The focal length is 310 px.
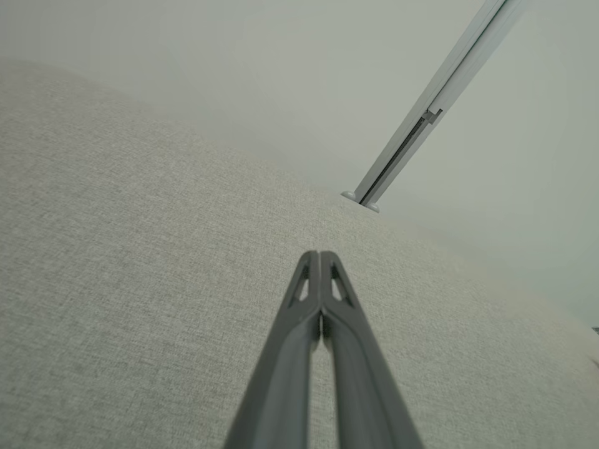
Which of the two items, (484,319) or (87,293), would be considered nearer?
(87,293)

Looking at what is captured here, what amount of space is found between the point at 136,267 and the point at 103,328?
4.3cm

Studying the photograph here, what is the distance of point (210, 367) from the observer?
0.163m

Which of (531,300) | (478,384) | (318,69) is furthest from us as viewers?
(318,69)

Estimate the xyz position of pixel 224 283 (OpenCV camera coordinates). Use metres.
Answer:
(-0.050, 0.040, 0.207)

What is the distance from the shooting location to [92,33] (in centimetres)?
60.9

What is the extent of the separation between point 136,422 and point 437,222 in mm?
793

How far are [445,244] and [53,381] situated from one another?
0.865 m

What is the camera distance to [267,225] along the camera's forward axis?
10.88 inches

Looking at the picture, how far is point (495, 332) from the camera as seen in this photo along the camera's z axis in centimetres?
31.3

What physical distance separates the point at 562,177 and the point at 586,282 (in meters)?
0.429

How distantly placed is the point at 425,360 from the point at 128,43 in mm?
739

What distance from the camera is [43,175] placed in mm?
216

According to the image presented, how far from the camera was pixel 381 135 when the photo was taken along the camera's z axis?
0.676 metres

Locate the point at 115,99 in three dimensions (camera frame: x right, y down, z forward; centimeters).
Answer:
(-20.2, -13.7, 35.2)

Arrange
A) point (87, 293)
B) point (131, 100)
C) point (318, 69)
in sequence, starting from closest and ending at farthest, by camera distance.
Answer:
point (87, 293)
point (131, 100)
point (318, 69)

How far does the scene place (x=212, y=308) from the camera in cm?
18.9

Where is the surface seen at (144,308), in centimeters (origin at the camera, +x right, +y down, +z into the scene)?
(-8.6, 4.7, 17.3)

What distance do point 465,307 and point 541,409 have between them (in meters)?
0.115

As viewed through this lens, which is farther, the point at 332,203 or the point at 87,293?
the point at 332,203

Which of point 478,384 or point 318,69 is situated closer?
point 478,384

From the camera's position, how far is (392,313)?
0.257m

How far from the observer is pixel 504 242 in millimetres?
798
